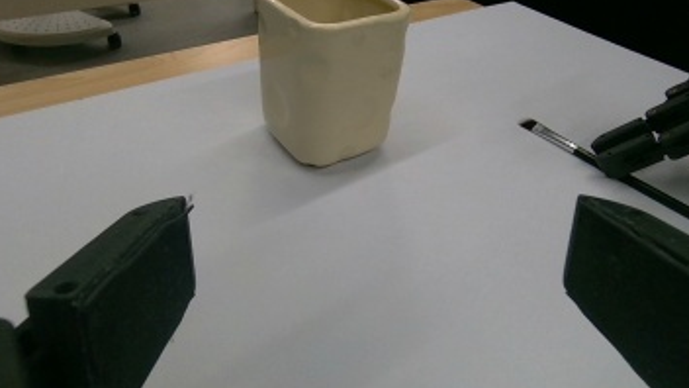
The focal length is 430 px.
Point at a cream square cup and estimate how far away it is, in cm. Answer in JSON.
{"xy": [347, 100], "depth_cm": 27.3}
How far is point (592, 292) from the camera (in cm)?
8.5
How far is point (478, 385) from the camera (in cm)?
20.1
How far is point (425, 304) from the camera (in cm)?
23.2
